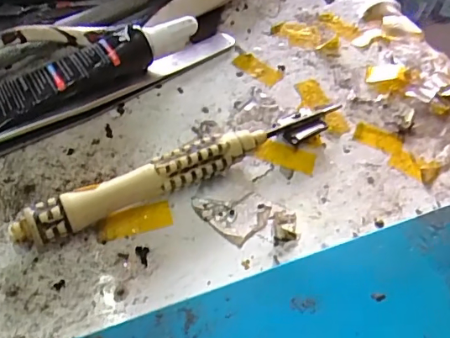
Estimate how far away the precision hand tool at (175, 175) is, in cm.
17.2
